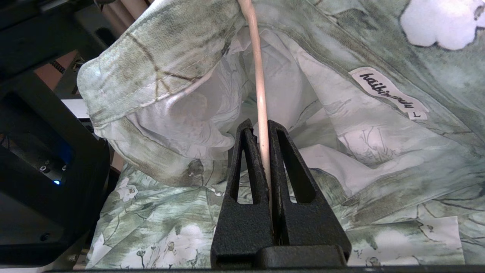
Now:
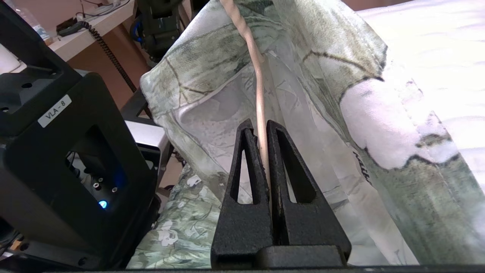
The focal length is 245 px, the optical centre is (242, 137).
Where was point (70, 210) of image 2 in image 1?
[11, 183]
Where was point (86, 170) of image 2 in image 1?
[27, 155]
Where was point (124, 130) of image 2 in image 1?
[53, 99]
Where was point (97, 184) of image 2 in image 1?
[44, 167]
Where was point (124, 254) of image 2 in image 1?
[90, 224]
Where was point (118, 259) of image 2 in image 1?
[85, 229]
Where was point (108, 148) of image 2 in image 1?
[39, 119]
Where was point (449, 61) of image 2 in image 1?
out of view
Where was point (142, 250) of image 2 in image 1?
[106, 213]
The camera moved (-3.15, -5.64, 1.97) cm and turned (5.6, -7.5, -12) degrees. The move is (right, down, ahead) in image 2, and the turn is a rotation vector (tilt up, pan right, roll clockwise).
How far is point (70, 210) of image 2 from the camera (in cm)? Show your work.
Same point in image 1: (11, 183)
Lens distortion: small
With the camera's turn undone = (11, 183) rotated by (-5.6, 7.5, 12) degrees = (56, 160)
Shift in y = 160 - 210 = -50 px
Pixels from centre = 160 - 137 = 23 px
Depth = (focal length · move down - pixels from centre · move ahead) / shift = (245 · (-5.64) - 23 · 1.97) / (-50) = (-1381.8 - 45.31) / (-50) = -1427.11 / (-50) = 28.5 cm
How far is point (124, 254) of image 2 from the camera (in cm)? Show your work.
Same point in image 1: (90, 224)
Lens distortion: small
With the camera's turn undone = (90, 224) rotated by (-5.6, 7.5, 12) degrees = (111, 215)
Shift in y = 215 - 254 = -39 px
Pixels from centre = 215 - 137 = 78 px
Depth = (focal length · move down - pixels from centre · move ahead) / shift = (245 · (-5.64) - 78 · 1.97) / (-39) = (-1381.8 - 153.66) / (-39) = -1535.46 / (-39) = 39.4 cm
